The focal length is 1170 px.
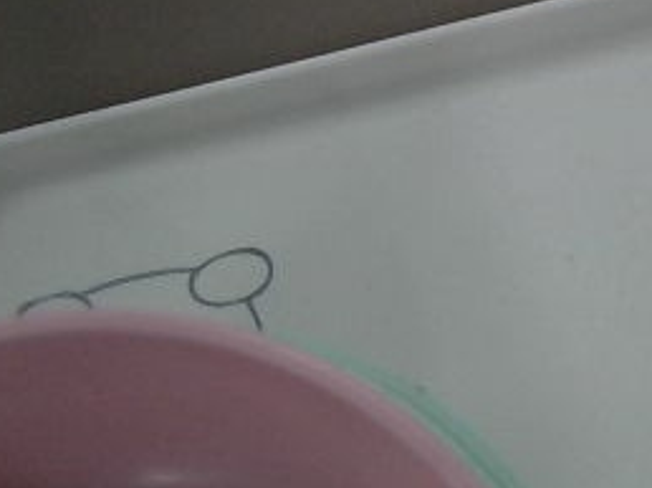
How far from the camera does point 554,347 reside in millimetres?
252

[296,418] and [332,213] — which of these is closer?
[296,418]

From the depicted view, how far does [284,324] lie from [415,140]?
51 millimetres

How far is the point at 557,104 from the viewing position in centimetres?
26.0

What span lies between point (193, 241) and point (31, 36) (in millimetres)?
65

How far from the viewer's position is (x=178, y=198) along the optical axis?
275mm

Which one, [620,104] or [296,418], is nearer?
[296,418]

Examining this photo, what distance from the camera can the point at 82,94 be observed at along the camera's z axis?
285 mm

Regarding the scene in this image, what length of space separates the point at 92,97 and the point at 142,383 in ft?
0.341

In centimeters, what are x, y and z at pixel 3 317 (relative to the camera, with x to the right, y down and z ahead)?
(-7.2, 1.6, 27.8)

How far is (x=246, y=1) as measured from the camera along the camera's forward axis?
28.0 centimetres

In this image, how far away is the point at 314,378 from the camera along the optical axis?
7.96 inches

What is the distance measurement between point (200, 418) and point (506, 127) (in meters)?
0.100

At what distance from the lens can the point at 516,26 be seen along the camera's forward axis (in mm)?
260

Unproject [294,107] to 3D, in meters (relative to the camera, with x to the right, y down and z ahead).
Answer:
(-0.007, -0.031, 0.270)

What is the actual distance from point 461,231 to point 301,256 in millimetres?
36

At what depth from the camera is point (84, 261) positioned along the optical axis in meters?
0.277

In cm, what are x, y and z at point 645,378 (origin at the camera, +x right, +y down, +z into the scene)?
(6.9, 2.9, 24.7)

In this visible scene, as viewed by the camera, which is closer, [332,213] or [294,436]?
[294,436]

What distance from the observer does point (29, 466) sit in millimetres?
209

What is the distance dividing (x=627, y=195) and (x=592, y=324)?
0.098ft
